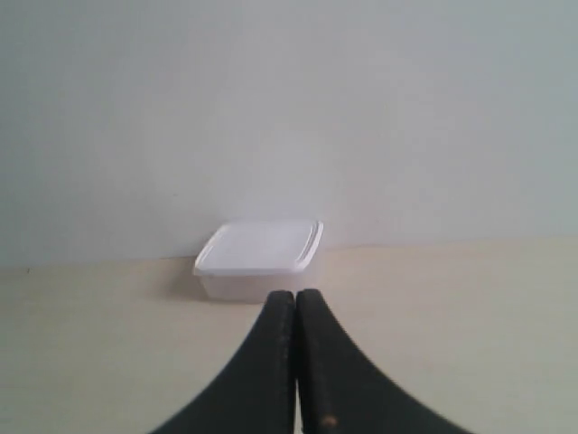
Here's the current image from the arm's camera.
Find a white container and give the pixel.
Answer: (260, 257)
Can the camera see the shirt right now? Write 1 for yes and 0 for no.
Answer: 0
Out of point (251, 398) and point (323, 182), which one is the farther away? Reply in plain English.
Answer: Of point (251, 398) and point (323, 182), the one sitting further away is point (323, 182).
